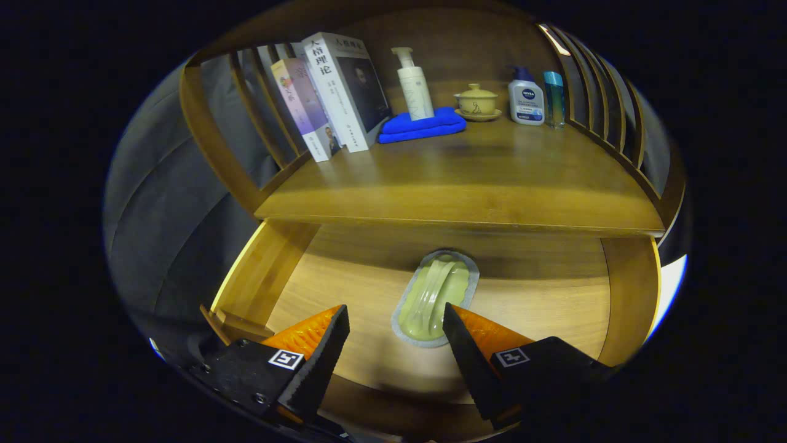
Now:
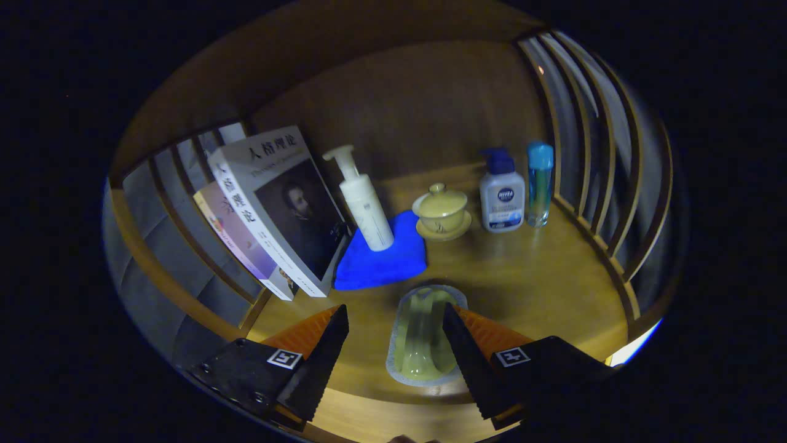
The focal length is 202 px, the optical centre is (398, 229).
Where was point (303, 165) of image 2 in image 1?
[366, 60]
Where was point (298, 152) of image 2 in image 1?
[363, 53]
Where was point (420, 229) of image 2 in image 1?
[458, 112]
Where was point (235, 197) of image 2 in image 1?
[319, 58]
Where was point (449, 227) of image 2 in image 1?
[484, 109]
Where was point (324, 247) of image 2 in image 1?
[373, 114]
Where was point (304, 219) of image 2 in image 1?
[363, 88]
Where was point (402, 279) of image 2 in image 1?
[443, 134]
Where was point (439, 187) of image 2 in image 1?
[476, 84]
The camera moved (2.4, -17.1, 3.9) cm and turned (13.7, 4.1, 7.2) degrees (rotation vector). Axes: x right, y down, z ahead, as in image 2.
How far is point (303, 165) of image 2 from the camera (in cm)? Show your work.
In image 1: (366, 60)
Lens distortion: too large to triangulate
Depth ≈ 27.0 cm
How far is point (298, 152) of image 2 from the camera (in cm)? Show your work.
In image 1: (363, 53)
Lens distortion: too large to triangulate
Depth ≈ 26.1 cm
